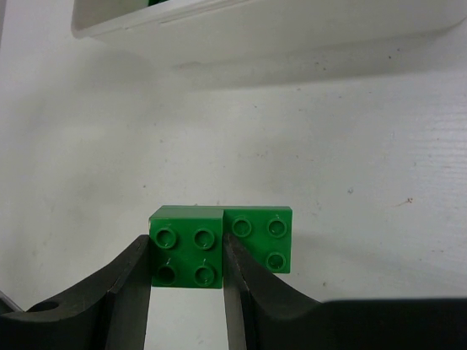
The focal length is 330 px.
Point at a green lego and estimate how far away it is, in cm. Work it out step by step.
Pixel: (185, 234)
Endpoints: (185, 286), (186, 207)
Apparent size = sqrt((186 - 185)^2 + (286 - 207)^2) = 79 px
True size: about 3.6 cm
Distance from the camera = focal length * true size / apparent size = 330 * 3.6 / 79 = 15.0 cm
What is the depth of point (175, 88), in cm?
31.9
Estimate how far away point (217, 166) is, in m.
0.28
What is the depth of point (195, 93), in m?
0.30
